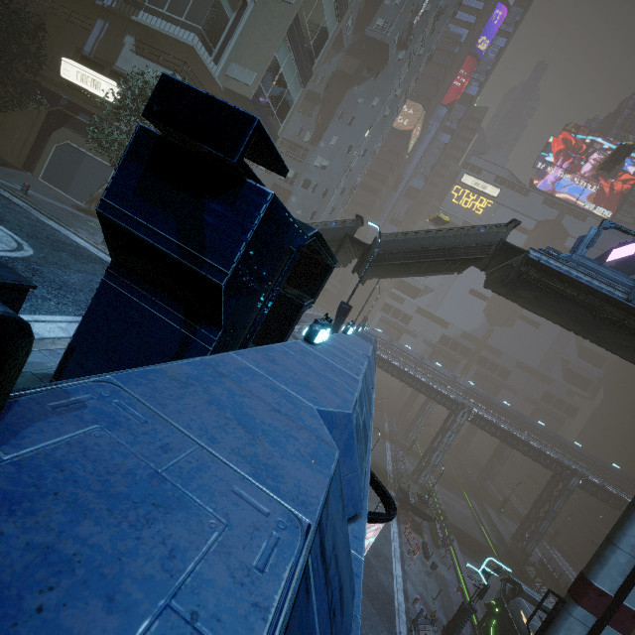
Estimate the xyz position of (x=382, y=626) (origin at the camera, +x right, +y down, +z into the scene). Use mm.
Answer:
(3758, 17872, 18359)

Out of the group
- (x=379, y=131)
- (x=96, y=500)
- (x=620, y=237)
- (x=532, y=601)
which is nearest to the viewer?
(x=96, y=500)

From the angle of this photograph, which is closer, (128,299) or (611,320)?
(128,299)

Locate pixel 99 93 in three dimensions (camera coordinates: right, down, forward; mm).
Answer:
(-13740, -14116, 20031)

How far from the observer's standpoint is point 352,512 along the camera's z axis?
9.47 feet

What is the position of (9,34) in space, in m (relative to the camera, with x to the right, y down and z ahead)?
(-17.27, -15.88, 17.80)

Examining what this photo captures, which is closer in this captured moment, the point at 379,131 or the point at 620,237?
the point at 379,131

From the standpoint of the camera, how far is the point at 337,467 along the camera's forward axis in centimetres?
201

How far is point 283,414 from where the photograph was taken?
2186 millimetres

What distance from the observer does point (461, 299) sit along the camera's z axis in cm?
7681

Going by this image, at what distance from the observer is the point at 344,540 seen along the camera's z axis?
1.93m

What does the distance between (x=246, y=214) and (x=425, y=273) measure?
1851 centimetres

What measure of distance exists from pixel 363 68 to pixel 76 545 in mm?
48422

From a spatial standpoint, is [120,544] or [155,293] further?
[155,293]

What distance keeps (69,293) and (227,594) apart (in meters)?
8.52

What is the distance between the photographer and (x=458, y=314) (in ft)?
252

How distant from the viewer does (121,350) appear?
3.88m

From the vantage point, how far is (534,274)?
48.5ft

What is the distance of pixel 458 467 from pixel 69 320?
67061 millimetres

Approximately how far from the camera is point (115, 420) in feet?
4.19

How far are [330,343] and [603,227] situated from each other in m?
15.2

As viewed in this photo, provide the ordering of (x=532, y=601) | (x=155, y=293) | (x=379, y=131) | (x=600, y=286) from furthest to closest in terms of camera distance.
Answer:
(x=379, y=131) → (x=532, y=601) → (x=600, y=286) → (x=155, y=293)

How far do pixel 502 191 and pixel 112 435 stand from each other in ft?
302
